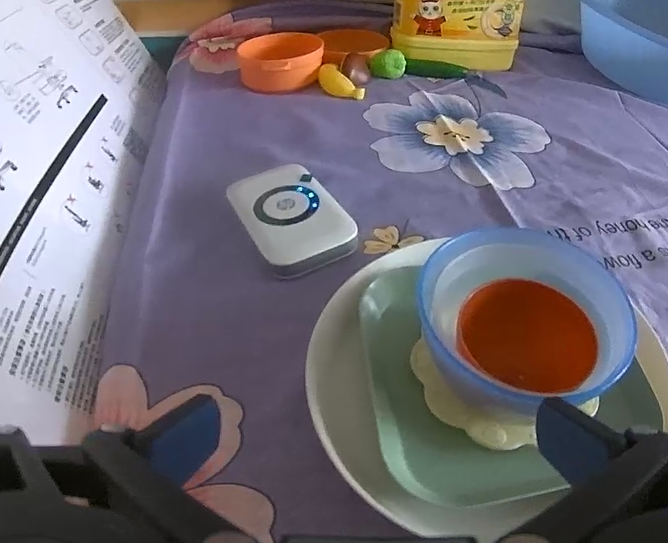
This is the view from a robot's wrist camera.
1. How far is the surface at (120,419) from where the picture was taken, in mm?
Approximately 241 millimetres
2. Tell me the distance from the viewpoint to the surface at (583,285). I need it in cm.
Approximately 22.7 centimetres
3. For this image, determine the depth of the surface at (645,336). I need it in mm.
Approximately 232 millimetres
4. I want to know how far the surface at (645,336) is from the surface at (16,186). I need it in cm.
Approximately 40.4 centimetres
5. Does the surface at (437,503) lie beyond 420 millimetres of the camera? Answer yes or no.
No
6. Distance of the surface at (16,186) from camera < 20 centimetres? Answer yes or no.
No
